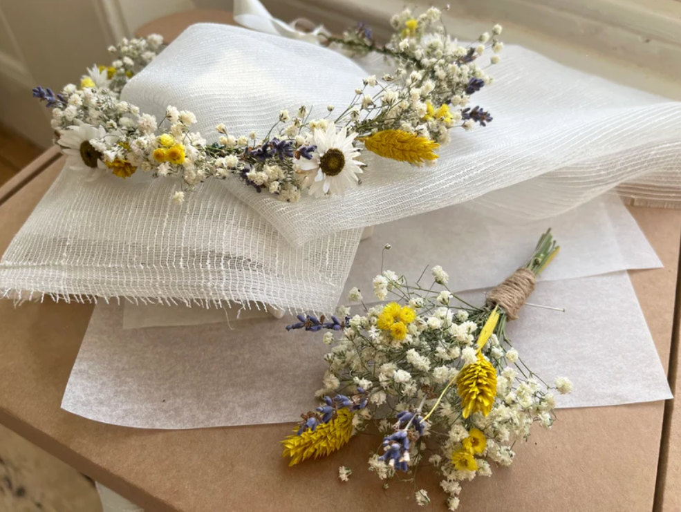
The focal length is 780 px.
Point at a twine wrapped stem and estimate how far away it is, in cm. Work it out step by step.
Position in the image: (513, 292)
Edges: (499, 307), (532, 271)
Apparent size = √((532 − 499)² + (307 − 271)²) = 49 px
Physical size ≈ 2.6 cm
Depth = focal length × physical size / apparent size = 780 × 2.6 / 49 = 41.4 cm
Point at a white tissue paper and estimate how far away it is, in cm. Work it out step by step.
Position in the image: (298, 363)
Edges: (70, 379), (650, 338)
Apparent size = √((650 − 70)² + (379 − 338)²) = 581 px
Physical size ≈ 31.4 cm
Depth = focal length × physical size / apparent size = 780 × 31.4 / 581 = 42.2 cm
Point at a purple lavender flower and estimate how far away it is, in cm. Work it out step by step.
Position in the image: (317, 323)
Edges: (286, 325), (349, 320)
Apparent size = √((349 − 286)² + (325 − 320)²) = 63 px
Physical size ≈ 3.2 cm
Depth = focal length × physical size / apparent size = 780 × 3.2 / 63 = 39.6 cm
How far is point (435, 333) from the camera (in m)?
0.388
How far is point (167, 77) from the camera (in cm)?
43.0
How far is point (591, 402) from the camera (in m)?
0.402
